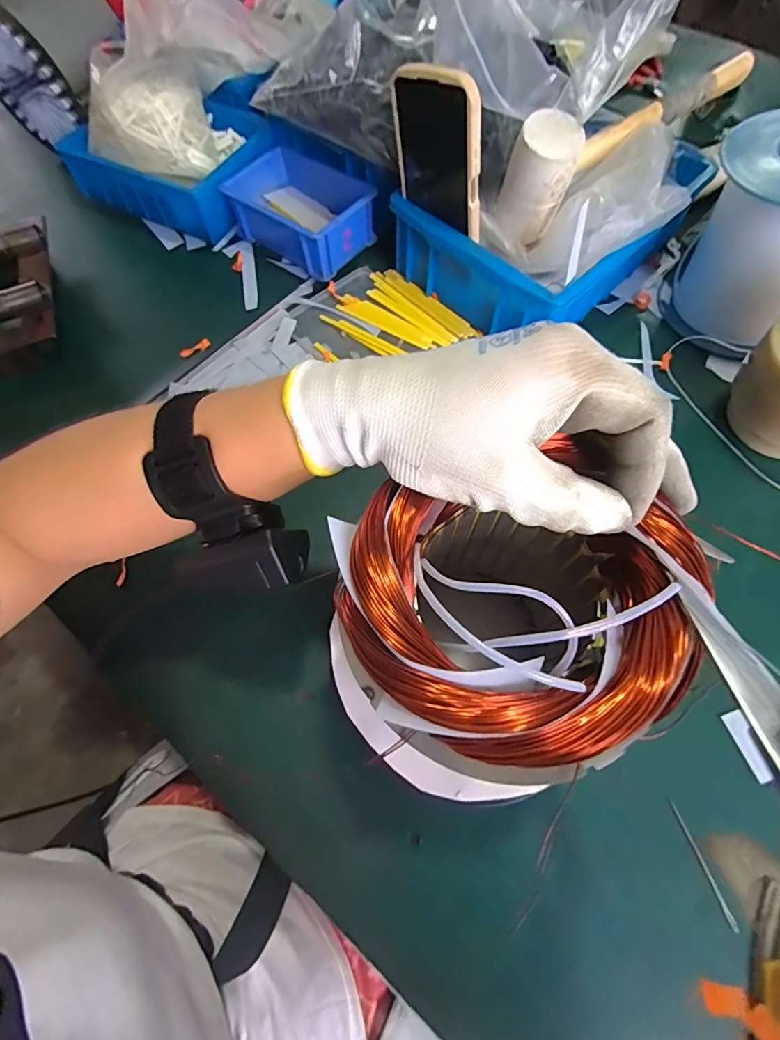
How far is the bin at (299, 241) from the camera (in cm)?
50.9
